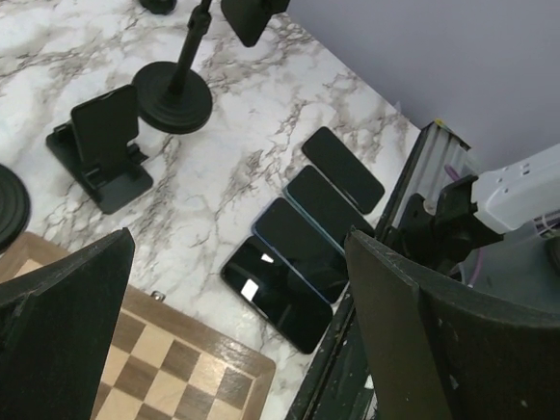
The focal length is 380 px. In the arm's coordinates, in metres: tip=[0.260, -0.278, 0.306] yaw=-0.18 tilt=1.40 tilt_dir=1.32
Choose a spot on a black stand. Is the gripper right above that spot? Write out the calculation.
Black stand: pixel (90, 145)
Where the gripper would land: (143, 337)
Offset right in the picture ≈ -0.082 m
Offset up in the picture ≈ 0.161 m
Picture right, in the arm's axes = (cos(yaw), sin(yaw)) = (cos(-0.18), sin(-0.18)) = (0.984, -0.179)
Picture up, in the arm's axes = (-sin(yaw), cos(yaw)) = (0.179, 0.984)
Move = offset right × picture right + offset up × picture up = -0.082 × (0.984, -0.179) + 0.161 × (0.179, 0.984) = (-0.052, 0.173) m
Target = tip + move = (0.260, -0.278) + (-0.052, 0.173) = (0.208, -0.105) m
Length of the move = √((-0.052)² + 0.173²) = 0.181 m
Lined up (within 0.02 m)? 0.181 ≥ 0.02, so no
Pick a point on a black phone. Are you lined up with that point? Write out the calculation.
Black phone: pixel (297, 242)
Where the gripper would land: (143, 337)
Offset right in the picture ≈ 0.182 m
Offset up in the picture ≈ 0.131 m
Picture right, in the arm's axes = (cos(yaw), sin(yaw)) = (cos(-0.18), sin(-0.18)) = (0.984, -0.179)
Picture up, in the arm's axes = (-sin(yaw), cos(yaw)) = (0.179, 0.984)
Move = offset right × picture right + offset up × picture up = 0.182 × (0.984, -0.179) + 0.131 × (0.179, 0.984) = (0.203, 0.096) m
Target = tip + move = (0.260, -0.278) + (0.203, 0.096) = (0.463, -0.182) m
Length of the move = √(0.203² + 0.096²) = 0.225 m
Lined up (within 0.02 m)? 0.225 ≥ 0.02, so no
